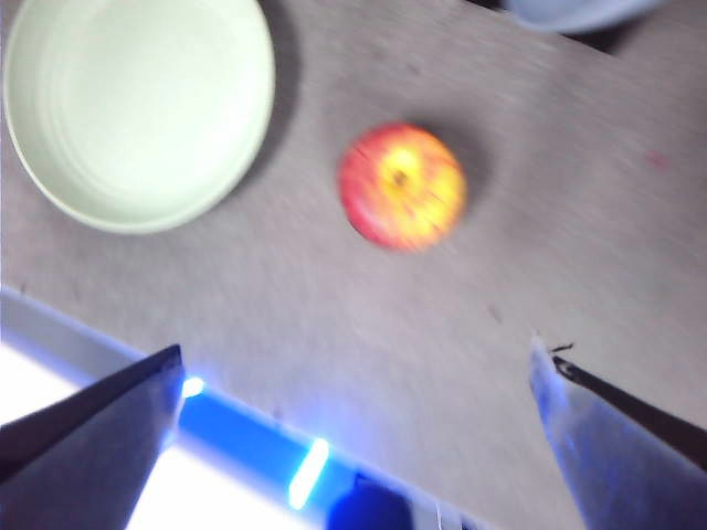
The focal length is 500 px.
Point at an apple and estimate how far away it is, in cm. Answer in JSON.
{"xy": [401, 179], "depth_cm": 26.9}
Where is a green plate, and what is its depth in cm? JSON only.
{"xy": [138, 99], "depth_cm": 35.9}
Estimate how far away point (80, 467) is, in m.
0.086
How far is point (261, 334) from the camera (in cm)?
34.9
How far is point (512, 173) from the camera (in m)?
0.317
